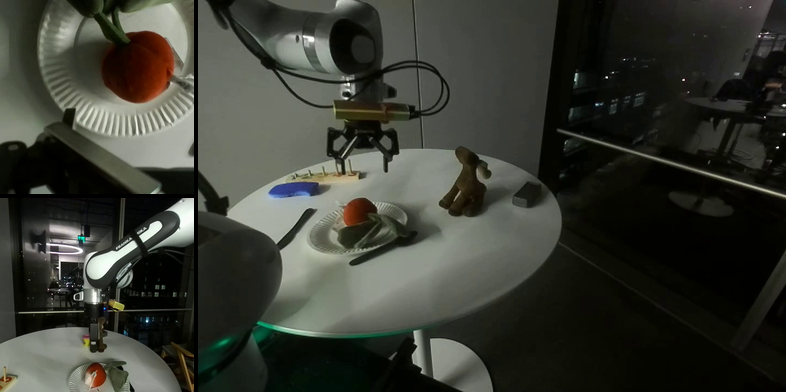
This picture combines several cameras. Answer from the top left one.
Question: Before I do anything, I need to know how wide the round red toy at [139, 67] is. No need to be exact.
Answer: About 7 centimetres.

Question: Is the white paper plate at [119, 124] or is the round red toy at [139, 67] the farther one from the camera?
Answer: That's the white paper plate.

